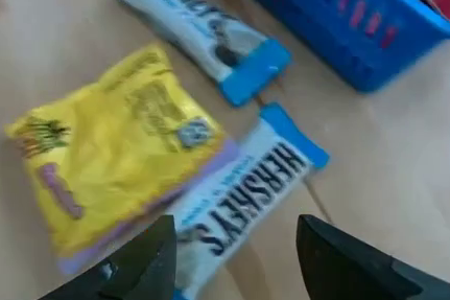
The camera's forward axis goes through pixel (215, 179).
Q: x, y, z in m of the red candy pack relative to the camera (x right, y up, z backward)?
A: 0.110, 0.079, -0.158
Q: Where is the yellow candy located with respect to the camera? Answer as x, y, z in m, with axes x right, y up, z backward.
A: -0.034, 0.012, -0.124
